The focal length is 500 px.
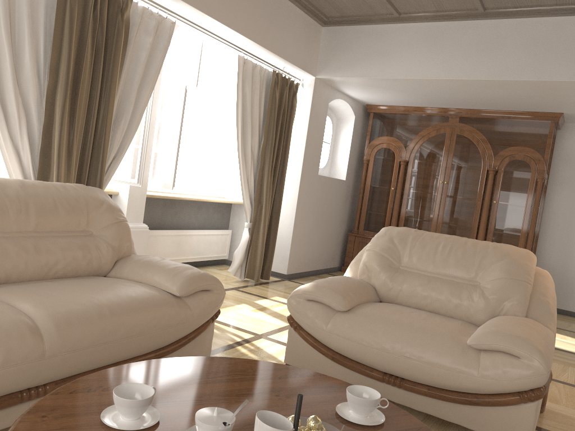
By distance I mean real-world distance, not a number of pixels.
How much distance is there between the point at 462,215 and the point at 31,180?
496 centimetres

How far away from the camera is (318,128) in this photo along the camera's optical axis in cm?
579

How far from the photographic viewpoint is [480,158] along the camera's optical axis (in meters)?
6.00

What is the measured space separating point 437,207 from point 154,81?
154 inches

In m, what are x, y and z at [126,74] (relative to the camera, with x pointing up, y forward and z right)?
(1.02, 3.62, -1.17)

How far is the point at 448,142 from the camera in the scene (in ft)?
20.3

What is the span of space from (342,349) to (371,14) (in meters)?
3.76

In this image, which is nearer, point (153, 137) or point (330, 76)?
point (153, 137)

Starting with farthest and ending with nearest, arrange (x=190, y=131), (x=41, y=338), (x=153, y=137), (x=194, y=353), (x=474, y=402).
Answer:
(x=190, y=131) > (x=153, y=137) > (x=194, y=353) > (x=474, y=402) > (x=41, y=338)

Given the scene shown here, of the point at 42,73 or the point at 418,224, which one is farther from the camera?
the point at 418,224

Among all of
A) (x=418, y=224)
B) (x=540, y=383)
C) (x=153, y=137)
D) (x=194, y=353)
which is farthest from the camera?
(x=418, y=224)

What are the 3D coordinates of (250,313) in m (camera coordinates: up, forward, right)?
(-0.79, 3.99, -0.29)

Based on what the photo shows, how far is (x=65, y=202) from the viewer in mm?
2514

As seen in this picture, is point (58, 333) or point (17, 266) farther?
point (17, 266)

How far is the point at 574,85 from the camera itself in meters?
4.39

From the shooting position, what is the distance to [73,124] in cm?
316

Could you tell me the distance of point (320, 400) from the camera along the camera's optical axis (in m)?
1.58

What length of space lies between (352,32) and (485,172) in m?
2.31

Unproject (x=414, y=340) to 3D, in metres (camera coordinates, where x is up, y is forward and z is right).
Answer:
(-0.60, 2.37, 0.61)

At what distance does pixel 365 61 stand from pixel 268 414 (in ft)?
15.4

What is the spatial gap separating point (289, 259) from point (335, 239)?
118 centimetres

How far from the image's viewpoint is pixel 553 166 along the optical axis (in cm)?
610

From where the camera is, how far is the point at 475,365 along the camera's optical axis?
87.5 inches
